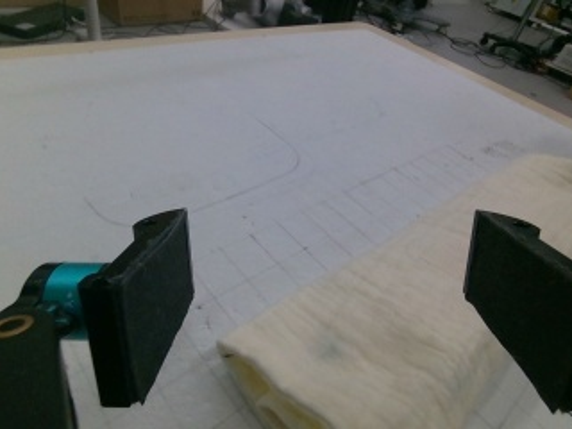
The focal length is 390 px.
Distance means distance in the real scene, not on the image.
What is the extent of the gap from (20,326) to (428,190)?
10.48 inches

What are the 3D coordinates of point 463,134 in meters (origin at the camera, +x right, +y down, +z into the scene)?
(0.168, -0.075, 0.363)

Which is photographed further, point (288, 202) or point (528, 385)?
point (288, 202)

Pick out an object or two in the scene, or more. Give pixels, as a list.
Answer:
- folded cloth (413, 304)

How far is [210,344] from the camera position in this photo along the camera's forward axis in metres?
0.165

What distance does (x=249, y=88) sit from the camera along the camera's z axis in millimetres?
354

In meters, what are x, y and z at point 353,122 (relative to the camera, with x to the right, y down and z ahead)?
(0.059, -0.081, 0.341)

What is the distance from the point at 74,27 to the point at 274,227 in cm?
216.3

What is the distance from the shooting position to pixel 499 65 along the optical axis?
9.315ft

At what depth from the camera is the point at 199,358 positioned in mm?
160

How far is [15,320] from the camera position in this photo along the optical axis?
6.4 centimetres

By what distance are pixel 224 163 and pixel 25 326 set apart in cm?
20.7

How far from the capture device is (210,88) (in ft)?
1.116

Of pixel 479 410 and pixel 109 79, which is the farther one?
pixel 109 79

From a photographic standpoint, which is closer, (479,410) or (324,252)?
(479,410)

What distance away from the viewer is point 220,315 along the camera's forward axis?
0.176 meters

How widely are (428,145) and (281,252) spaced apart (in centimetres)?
19.3

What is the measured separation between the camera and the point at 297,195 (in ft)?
0.822
